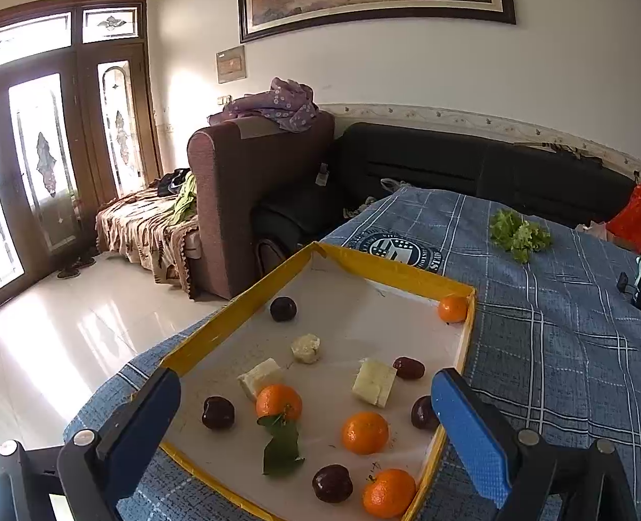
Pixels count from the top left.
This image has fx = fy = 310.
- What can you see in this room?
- There is a shallow yellow-edged tray with oranges, dark fruits, pale chunks and a leaf on a cloth-covered surface, with greens beside it, and a sofa, a framed picture and glass-paneled doors behind.
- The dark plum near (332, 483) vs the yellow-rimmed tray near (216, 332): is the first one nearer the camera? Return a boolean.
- True
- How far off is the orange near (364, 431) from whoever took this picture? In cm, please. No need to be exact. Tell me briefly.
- Roughly 20 centimetres from the viewpoint.
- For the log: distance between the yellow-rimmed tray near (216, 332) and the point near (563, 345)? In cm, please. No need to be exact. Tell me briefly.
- Around 41 centimetres, point to point.
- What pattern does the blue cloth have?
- It has a plaid pattern of thin, light crossing lines.
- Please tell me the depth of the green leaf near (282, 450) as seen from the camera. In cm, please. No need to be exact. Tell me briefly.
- Close to 20 centimetres.
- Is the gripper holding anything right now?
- No, it isn't holding anything.
